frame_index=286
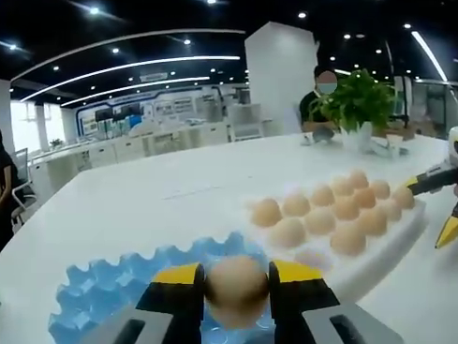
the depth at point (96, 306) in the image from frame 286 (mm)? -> Measured from the camera, point (96, 306) in the image from frame 286 is 128 mm away.
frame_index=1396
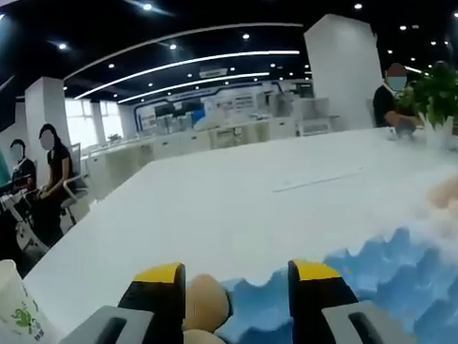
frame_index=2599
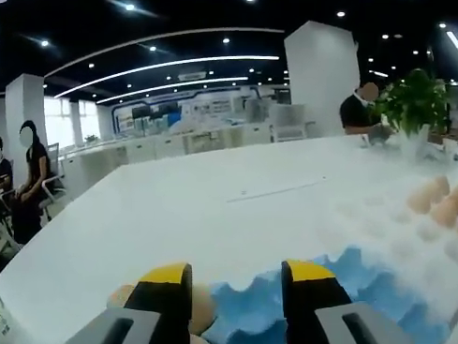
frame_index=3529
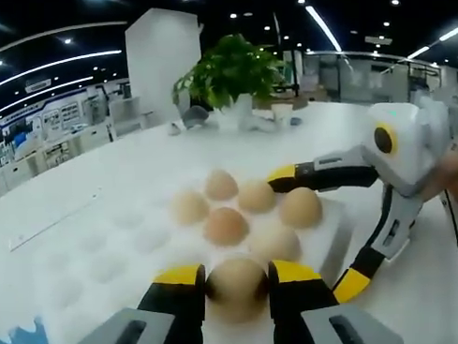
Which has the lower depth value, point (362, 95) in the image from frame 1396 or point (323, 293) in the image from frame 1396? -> Measured from the camera, the closer of point (362, 95) in the image from frame 1396 and point (323, 293) in the image from frame 1396 is point (323, 293) in the image from frame 1396.
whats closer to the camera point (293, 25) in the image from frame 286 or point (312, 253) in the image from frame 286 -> Of point (293, 25) in the image from frame 286 and point (312, 253) in the image from frame 286, the shallower in depth is point (312, 253) in the image from frame 286.
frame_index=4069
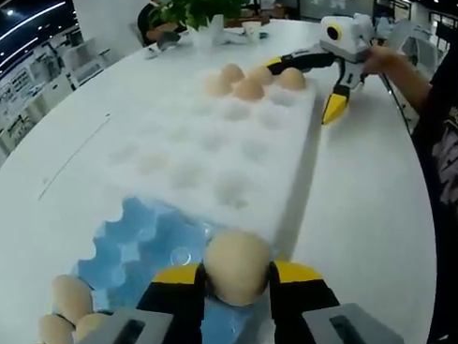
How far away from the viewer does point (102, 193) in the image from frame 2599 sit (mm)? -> The camera depth at point (102, 193) in the image from frame 2599 is 509 mm.
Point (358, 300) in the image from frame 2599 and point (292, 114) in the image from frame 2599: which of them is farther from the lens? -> Looking at point (358, 300) in the image from frame 2599 and point (292, 114) in the image from frame 2599, the one further back is point (292, 114) in the image from frame 2599.
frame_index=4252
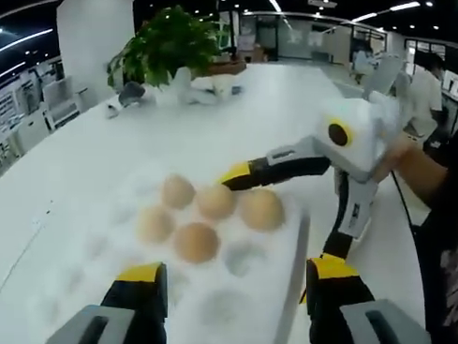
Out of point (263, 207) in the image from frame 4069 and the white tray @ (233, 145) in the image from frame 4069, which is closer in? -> Of point (263, 207) in the image from frame 4069 and the white tray @ (233, 145) in the image from frame 4069, nearest the camera position is point (263, 207) in the image from frame 4069.
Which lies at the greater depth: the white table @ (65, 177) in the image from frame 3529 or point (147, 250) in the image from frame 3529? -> Of the white table @ (65, 177) in the image from frame 3529 and point (147, 250) in the image from frame 3529, the one sitting further away is the white table @ (65, 177) in the image from frame 3529.
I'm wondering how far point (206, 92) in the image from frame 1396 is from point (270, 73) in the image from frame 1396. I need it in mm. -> The straight-line distance between point (270, 73) in the image from frame 1396 and point (206, 92) in the image from frame 1396 is 1838 mm.
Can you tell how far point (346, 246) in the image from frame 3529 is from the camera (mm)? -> The depth of point (346, 246) in the image from frame 3529 is 172 mm.
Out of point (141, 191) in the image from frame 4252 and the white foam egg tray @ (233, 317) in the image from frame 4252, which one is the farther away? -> Checking point (141, 191) in the image from frame 4252 against the white foam egg tray @ (233, 317) in the image from frame 4252, the farther from the camera turns out to be point (141, 191) in the image from frame 4252.
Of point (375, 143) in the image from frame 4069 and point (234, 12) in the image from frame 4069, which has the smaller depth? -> The nearer to the camera, of point (375, 143) in the image from frame 4069 and point (234, 12) in the image from frame 4069, is point (375, 143) in the image from frame 4069.
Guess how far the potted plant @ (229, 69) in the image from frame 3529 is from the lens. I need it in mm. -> Looking through the camera, the potted plant @ (229, 69) in the image from frame 3529 is about 535 mm away.
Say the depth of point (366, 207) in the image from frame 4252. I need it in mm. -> By my estimate, point (366, 207) in the image from frame 4252 is 151 mm from the camera.
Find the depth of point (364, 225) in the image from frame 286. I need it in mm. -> Seen from the camera, point (364, 225) in the image from frame 286 lies at a depth of 195 mm.
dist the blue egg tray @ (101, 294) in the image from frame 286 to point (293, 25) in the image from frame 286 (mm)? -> The blue egg tray @ (101, 294) in the image from frame 286 and point (293, 25) in the image from frame 286 sit about 4209 mm from each other.
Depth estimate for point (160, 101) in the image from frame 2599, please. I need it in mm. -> Point (160, 101) in the image from frame 2599 is at a depth of 4872 mm.
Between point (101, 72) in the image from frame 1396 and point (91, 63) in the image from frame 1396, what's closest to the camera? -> Between point (91, 63) in the image from frame 1396 and point (101, 72) in the image from frame 1396, the nearer to the camera turns out to be point (91, 63) in the image from frame 1396.
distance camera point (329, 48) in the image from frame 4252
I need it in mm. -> Point (329, 48) in the image from frame 4252 has a depth from the camera of 4610 mm.
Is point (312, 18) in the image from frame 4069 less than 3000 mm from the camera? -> No.
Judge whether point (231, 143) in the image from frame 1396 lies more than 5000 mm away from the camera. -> No.
